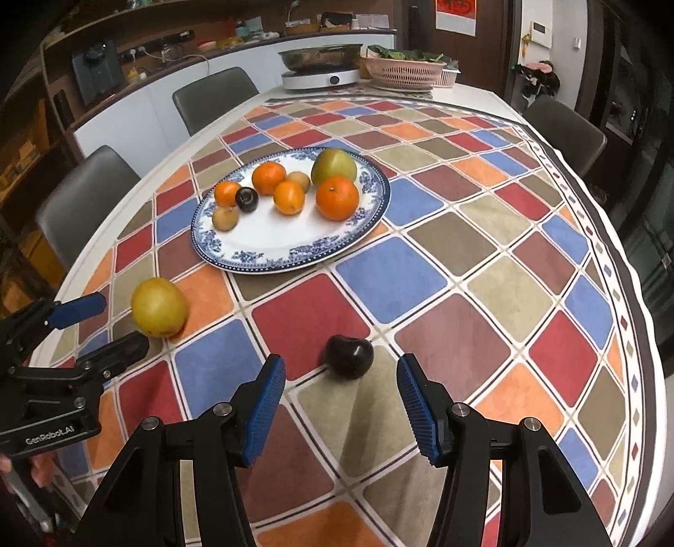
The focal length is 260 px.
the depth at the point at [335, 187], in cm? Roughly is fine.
About 22 cm.
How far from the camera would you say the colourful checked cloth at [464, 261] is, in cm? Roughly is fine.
About 21 cm.
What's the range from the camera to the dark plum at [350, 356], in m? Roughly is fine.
About 0.15 m.
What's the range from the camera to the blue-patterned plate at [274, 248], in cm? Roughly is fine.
About 22 cm.
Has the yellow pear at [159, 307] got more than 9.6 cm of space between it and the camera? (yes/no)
Yes.
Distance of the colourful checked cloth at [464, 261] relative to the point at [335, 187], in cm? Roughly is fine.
About 13 cm.
